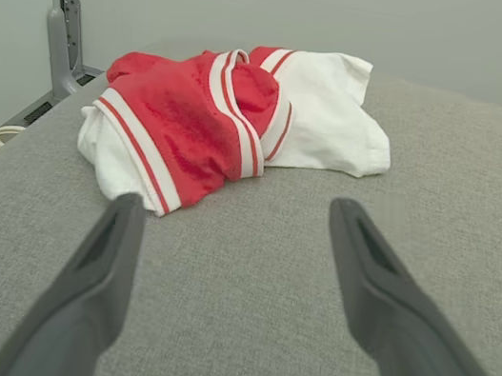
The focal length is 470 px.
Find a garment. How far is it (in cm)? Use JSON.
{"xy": [210, 117], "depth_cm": 31.0}
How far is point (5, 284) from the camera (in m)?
0.26
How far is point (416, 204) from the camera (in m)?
0.34
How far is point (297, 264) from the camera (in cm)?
28.9
